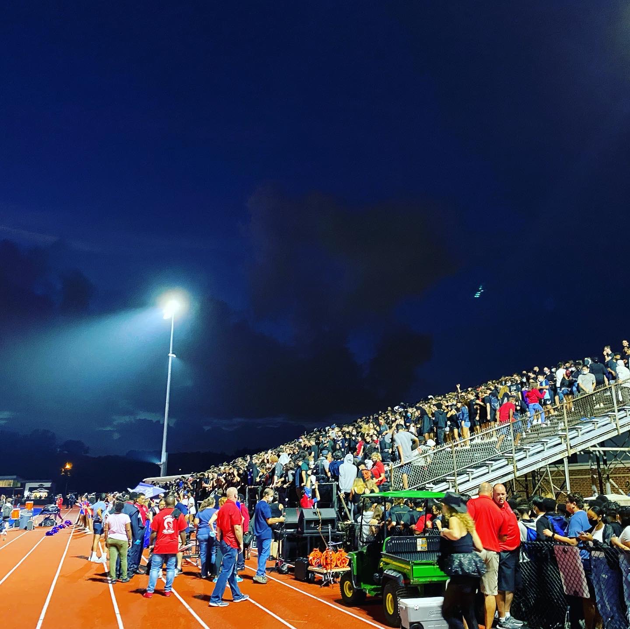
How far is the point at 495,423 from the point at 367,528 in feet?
32.2

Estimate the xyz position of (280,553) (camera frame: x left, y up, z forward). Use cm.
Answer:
(97, -662, 1466)

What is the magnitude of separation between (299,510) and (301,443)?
750 inches

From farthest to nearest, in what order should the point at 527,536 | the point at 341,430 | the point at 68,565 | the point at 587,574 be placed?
1. the point at 341,430
2. the point at 68,565
3. the point at 527,536
4. the point at 587,574

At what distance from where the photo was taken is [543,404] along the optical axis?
18.4 meters

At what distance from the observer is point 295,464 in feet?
62.3

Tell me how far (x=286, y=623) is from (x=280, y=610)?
896 millimetres

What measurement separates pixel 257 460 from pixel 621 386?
2128 centimetres

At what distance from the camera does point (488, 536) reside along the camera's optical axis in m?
7.00

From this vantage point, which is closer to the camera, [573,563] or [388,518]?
[573,563]

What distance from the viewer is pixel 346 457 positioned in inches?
638

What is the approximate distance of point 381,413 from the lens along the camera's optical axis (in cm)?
3584

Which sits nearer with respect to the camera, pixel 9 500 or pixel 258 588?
pixel 258 588

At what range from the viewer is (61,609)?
30.2 feet

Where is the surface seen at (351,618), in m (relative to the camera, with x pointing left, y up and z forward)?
(-0.57, -4.76, 8.26)

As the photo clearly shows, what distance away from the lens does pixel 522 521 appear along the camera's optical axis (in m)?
8.44

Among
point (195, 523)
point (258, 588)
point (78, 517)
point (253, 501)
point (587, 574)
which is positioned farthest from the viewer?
point (78, 517)

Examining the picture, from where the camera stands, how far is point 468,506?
748cm

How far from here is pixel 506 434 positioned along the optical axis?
52.3ft

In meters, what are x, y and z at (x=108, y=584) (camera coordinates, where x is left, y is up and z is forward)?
(4.45, -5.82, 11.38)

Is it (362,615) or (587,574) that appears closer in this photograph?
(587,574)

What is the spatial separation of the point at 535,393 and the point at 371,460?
6.32 metres

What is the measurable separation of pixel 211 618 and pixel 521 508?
5.39 metres
